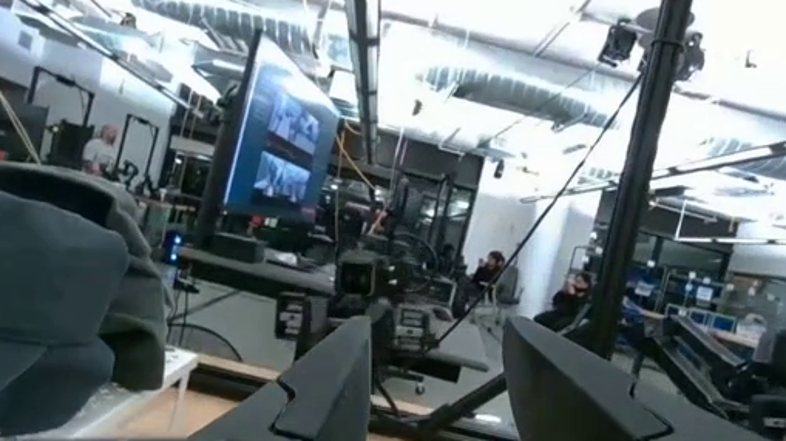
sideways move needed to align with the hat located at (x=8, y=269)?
Roughly 189 millimetres left for the hat located at (x=8, y=269).
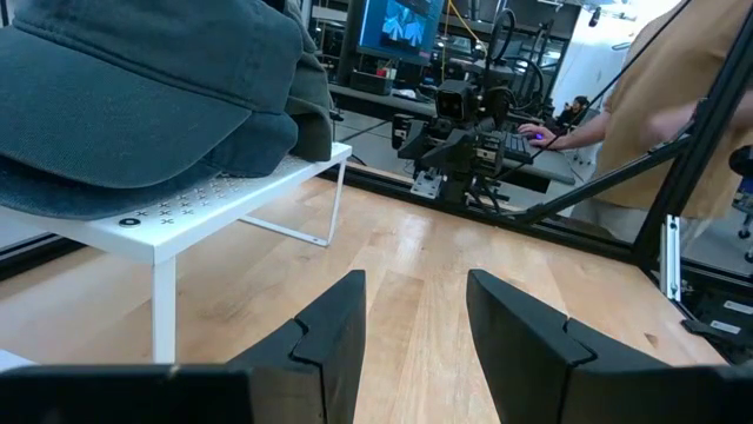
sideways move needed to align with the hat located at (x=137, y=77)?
Roughly 139 millimetres left for the hat located at (x=137, y=77).
